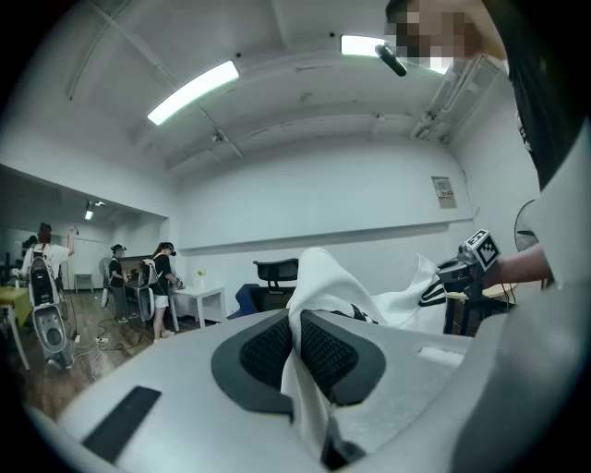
Please report the distance between the lens and the spot at pixel (376, 143). Give it in feet.
6.0 feet.
How far back from the lens is the spot at pixel (291, 241), in feet?
6.8 feet.
I'd like to know the distance between the spot at pixel (314, 219) and the spot at pixel (172, 175). Give it in feet.
10.6 feet.
Between the spot at pixel (335, 233) and the spot at pixel (193, 207), what's closest to the camera?
The spot at pixel (335, 233).
How do the spot at pixel (314, 219) and the spot at pixel (220, 158) compare, which is closer to the camera?
The spot at pixel (314, 219).
Is the spot at pixel (172, 175) more than 4 feet from where the picture was taken?
Yep.
How far off is the spot at pixel (220, 158) from the spot at pixel (291, 241), in feet?
6.9 feet.
So how far is the spot at pixel (193, 207) from the spot at pixel (335, 233), in feet?
9.0 feet.
